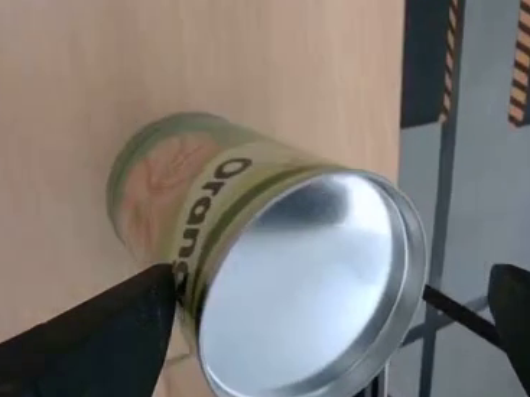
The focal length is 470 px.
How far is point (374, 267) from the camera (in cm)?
13.4
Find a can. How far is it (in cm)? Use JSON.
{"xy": [285, 231], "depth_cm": 11.6}
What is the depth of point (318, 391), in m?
0.136
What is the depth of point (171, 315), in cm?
10.1
